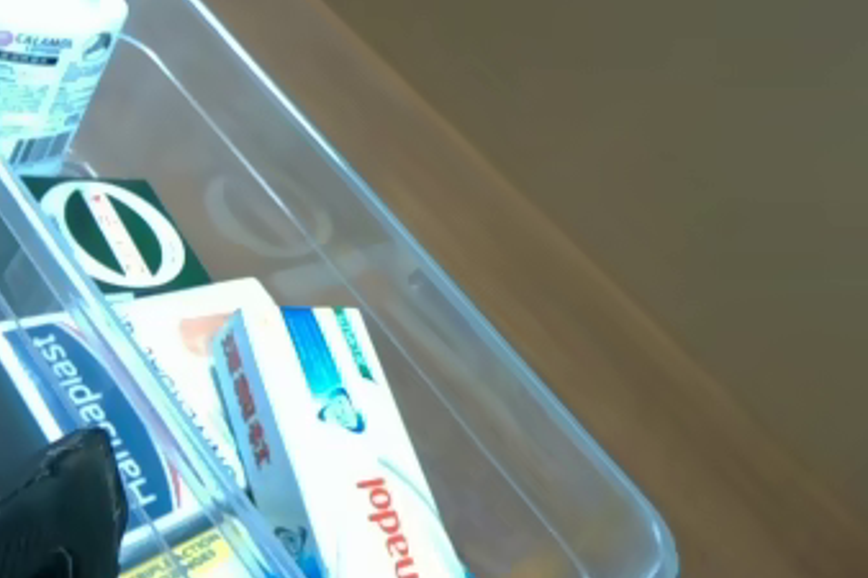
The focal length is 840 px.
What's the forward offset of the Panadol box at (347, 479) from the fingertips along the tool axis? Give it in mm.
The Panadol box at (347, 479): 117mm.
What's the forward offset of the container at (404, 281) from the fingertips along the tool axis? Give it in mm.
The container at (404, 281): 193mm.
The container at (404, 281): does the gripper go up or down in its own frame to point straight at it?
Go down.
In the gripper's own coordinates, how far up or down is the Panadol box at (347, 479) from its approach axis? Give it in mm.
The gripper should go 118mm down.
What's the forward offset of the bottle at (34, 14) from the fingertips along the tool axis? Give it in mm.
The bottle at (34, 14): 202mm.
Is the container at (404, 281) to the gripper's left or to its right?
Hmm, left.
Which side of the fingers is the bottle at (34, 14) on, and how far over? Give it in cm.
Estimate: 17.3cm left.
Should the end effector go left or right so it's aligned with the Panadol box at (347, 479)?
For the Panadol box at (347, 479), it's left.
